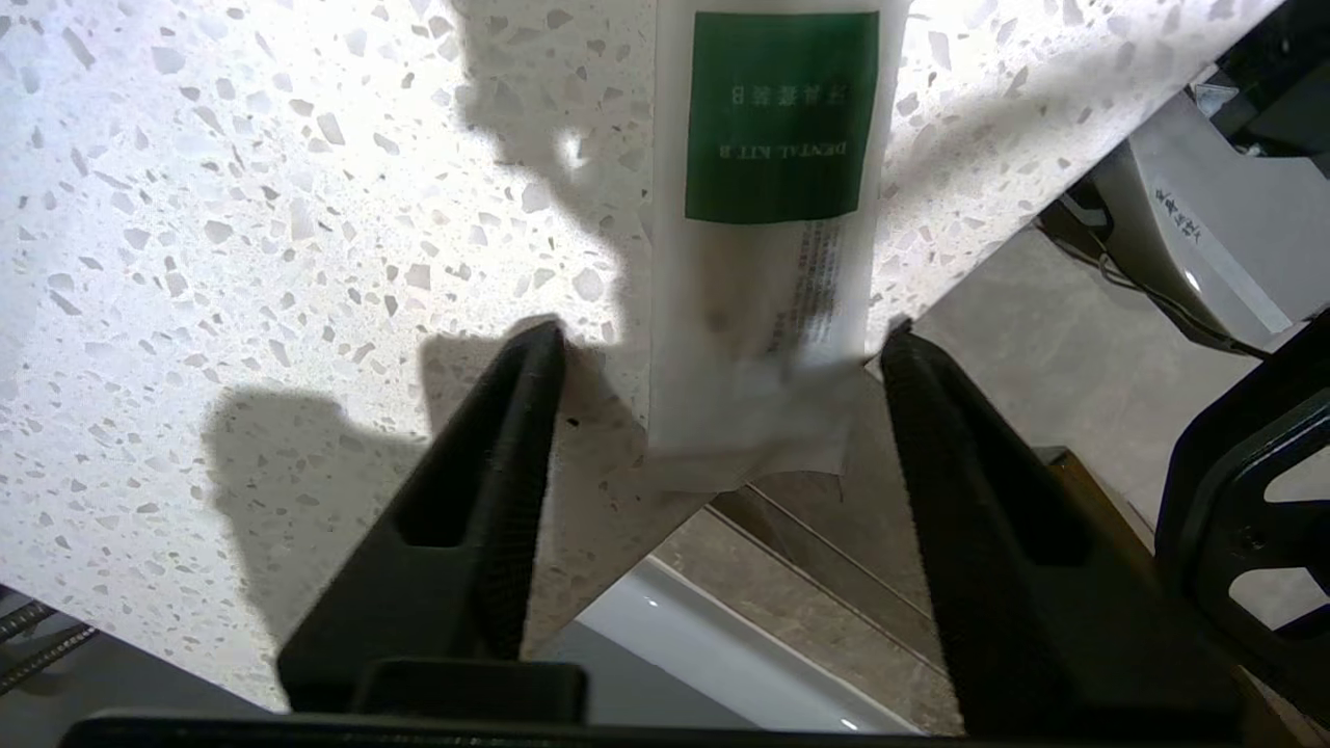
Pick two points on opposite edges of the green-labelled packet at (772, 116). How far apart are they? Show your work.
True size ≈ 2.7 cm
Opposite edges: (689, 113), (870, 121)
Size in pixels = √((870 − 689)² + (121 − 113)²) = 181 px
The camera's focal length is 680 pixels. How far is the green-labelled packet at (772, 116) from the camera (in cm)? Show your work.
Depth = focal length × true size / size in pixels = 680 × 2.7 / 181 = 10.1 cm
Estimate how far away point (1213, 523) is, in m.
0.166
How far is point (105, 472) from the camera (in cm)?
15.1
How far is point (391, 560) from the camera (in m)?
0.076
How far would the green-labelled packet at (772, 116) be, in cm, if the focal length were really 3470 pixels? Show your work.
Depth = focal length × true size / size in pixels = 3470 × 2.7 / 181 = 51.8 cm
